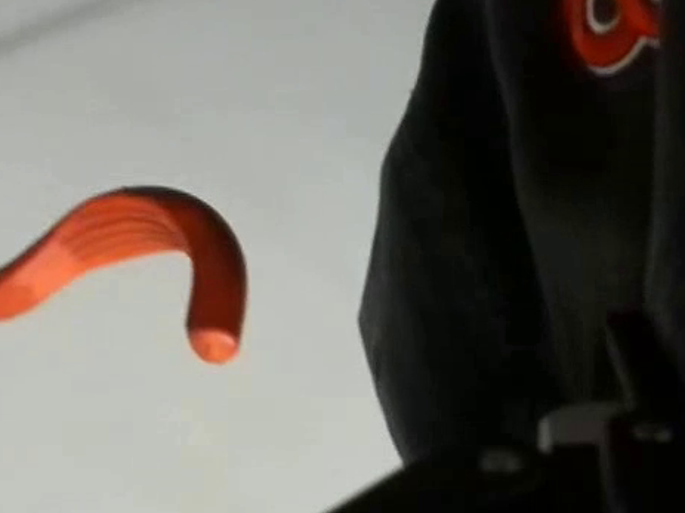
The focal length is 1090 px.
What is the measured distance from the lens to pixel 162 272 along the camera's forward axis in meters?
0.766

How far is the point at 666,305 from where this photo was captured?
0.152 meters

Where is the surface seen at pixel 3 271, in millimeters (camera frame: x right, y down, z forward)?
(-102, 5, 345)

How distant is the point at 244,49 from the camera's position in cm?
84.2

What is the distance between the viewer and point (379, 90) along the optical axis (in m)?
0.896

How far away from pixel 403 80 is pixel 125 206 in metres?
0.610

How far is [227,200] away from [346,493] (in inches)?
9.12

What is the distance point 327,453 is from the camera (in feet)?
2.617

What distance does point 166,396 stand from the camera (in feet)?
2.449

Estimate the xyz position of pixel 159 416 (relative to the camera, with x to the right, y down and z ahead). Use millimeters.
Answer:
(-120, 107, 739)

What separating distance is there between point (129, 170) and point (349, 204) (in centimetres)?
17.5

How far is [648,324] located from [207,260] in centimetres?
17.4

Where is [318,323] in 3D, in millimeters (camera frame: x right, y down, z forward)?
(-16, 50, 819)

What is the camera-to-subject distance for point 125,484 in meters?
0.717

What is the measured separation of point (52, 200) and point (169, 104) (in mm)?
114

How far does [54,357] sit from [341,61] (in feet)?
1.090

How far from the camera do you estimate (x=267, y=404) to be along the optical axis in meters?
0.782

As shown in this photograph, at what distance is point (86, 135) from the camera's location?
76.2 cm
